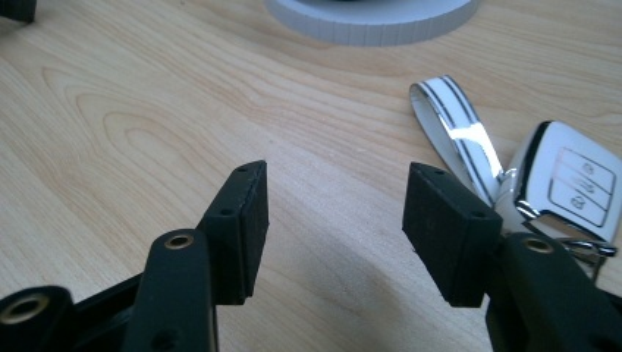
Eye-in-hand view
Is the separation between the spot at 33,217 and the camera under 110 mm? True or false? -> False
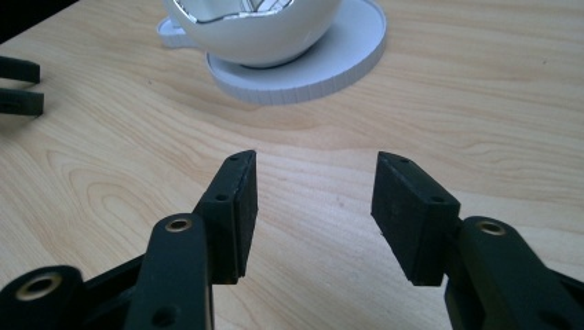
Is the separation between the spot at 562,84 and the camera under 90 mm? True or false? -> False
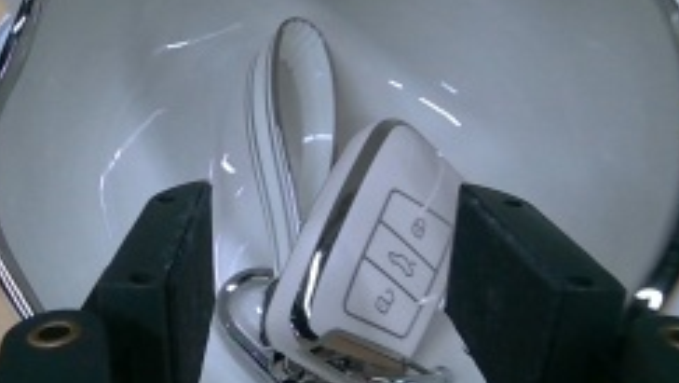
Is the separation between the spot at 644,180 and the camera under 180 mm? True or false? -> True
